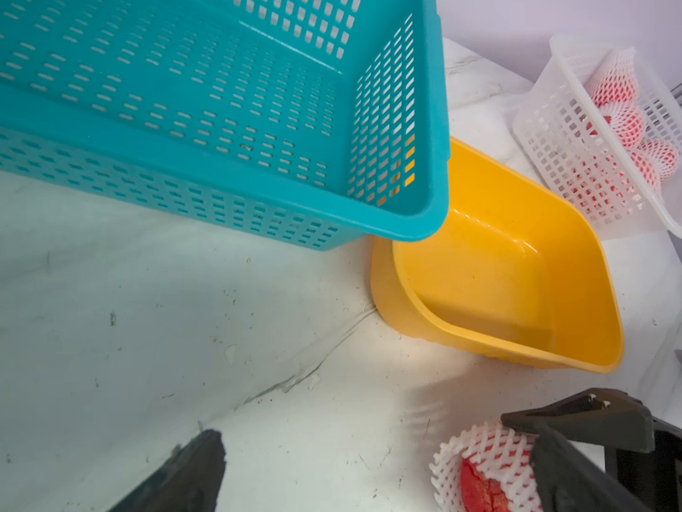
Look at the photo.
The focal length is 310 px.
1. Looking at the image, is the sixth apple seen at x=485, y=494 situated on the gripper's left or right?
right
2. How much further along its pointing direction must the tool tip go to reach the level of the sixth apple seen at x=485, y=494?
approximately 1.8 in
